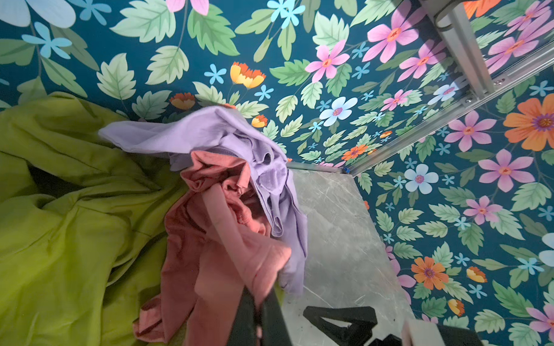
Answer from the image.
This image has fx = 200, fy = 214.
Prompt: Need the camera-distance difference: the point at 352,168 minus the point at 470,227.
Response: ~224 millimetres

Prompt: Need the camera-distance difference: the point at 412,162 minus the point at 167,332.
Response: ~492 millimetres

Prompt: Need the camera-distance difference: the point at 426,99 minus the point at 35,39.
Response: ~359 millimetres

Prompt: Between the point at 426,99 and the point at 352,168, what's the distance?
Response: ~322 millimetres

Prompt: What's the depth to the point at 165,84?
Response: ~294 millimetres

